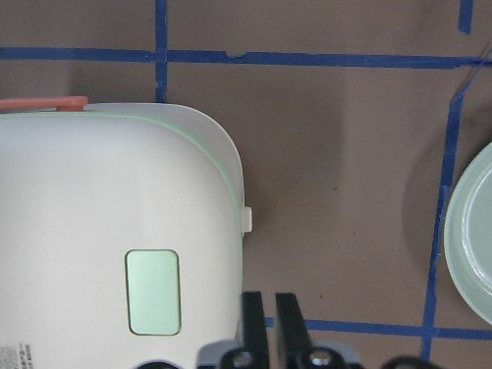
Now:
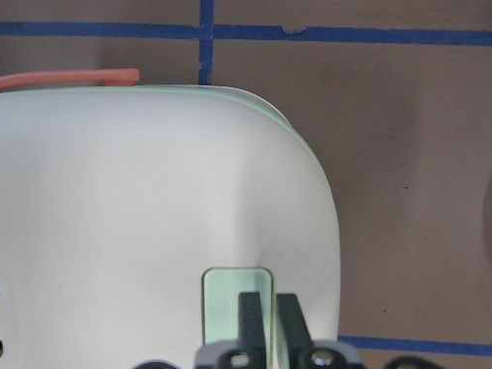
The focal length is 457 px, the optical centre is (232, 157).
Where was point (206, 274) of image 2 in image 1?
[128, 254]
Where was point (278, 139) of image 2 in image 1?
[184, 152]
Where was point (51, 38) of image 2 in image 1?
[29, 61]
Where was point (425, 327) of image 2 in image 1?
[356, 310]
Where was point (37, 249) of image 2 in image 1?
[1, 235]
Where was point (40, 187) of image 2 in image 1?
[2, 189]
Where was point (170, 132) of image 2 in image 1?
[99, 148]
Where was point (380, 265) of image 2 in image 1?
[315, 256]
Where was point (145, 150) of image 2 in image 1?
[80, 161]
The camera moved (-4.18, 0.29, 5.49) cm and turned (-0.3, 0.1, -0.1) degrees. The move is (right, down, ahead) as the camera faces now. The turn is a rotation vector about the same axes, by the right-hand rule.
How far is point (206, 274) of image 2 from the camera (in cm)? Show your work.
Match in image 1: (128, 254)
Lens distortion: small
Corrected for the turn = (128, 254) rotated by (0.3, -0.1, 0.1) degrees = (127, 251)
Disparity in x = 127 - 206 = -79 px
Pixels from centre = 127 - 232 = -105 px
Depth = (focal length * move right - pixels from centre * move ahead) / disparity = (457 * (-4.18) - (-105) * 5.49) / (-79) = (-1910.26 - (-576.45)) / (-79) = -1333.81 / (-79) = 16.9 cm
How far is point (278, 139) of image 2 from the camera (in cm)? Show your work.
Match in image 1: (184, 152)
Lens distortion: small
Corrected for the turn = (184, 152) rotated by (0.3, -0.1, 0.1) degrees = (183, 150)
Disparity in x = 183 - 278 = -95 px
Pixels from centre = 183 - 232 = -49 px
Depth = (focal length * move right - pixels from centre * move ahead) / disparity = (457 * (-4.18) - (-49) * 5.49) / (-95) = (-1910.26 - (-269.01)) / (-95) = -1641.25 / (-95) = 17.3 cm
